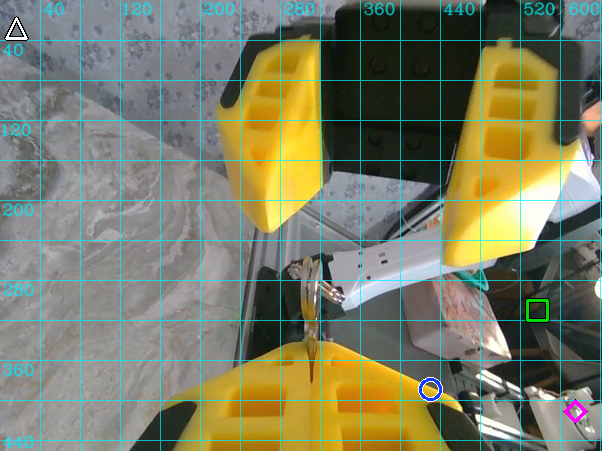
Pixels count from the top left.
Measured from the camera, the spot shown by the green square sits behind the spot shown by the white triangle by 250.5 centimeters.
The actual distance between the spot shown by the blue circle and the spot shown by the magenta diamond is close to 109.9 centimeters.
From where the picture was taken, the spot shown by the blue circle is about 6.8 centimeters away.
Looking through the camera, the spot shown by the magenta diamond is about 86.7 centimeters away.
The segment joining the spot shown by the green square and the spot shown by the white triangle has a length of 363.8 centimeters.
